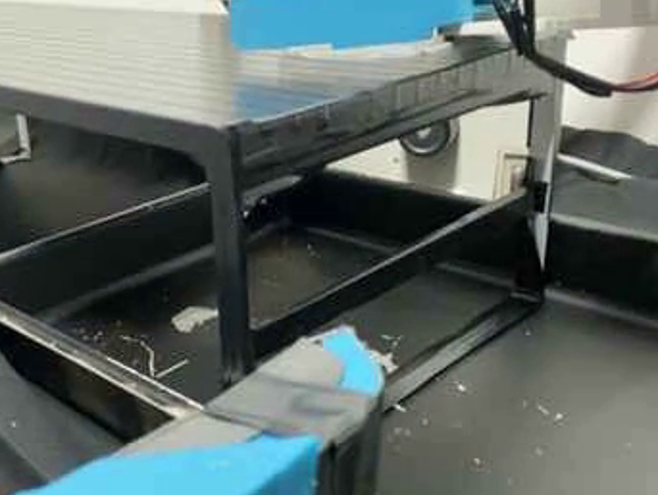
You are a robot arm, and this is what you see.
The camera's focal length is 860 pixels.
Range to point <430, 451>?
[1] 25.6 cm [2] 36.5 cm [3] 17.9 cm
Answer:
[2]
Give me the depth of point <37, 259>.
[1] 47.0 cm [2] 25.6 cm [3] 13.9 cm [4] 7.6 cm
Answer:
[1]
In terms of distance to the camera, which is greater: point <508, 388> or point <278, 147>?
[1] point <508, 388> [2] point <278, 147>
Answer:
[1]
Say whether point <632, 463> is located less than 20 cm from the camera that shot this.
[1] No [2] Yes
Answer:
[1]
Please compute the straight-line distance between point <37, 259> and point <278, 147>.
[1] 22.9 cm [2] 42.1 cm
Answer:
[1]
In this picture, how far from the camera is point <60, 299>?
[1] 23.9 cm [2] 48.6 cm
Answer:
[2]
